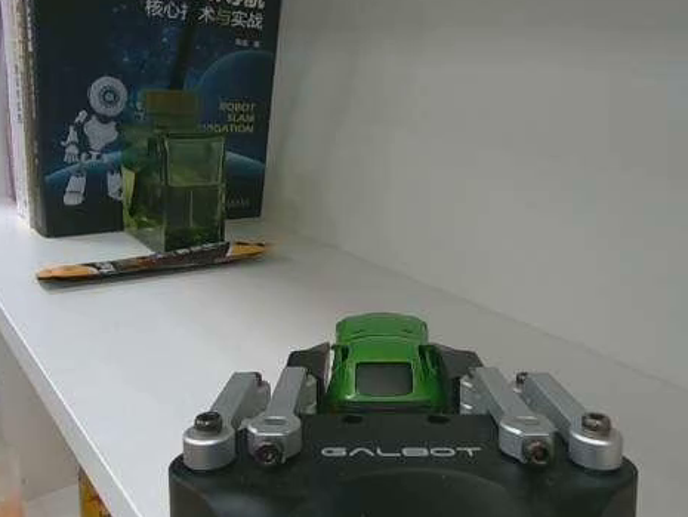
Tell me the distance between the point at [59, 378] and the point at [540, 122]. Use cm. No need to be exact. about 28 centimetres
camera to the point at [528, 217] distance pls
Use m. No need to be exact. about 0.33 metres
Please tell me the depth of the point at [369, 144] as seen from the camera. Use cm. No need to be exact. about 43 centimetres
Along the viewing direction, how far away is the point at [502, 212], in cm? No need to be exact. about 35 centimetres
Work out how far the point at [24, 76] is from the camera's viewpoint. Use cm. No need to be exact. about 43 centimetres
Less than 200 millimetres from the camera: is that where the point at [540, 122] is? no
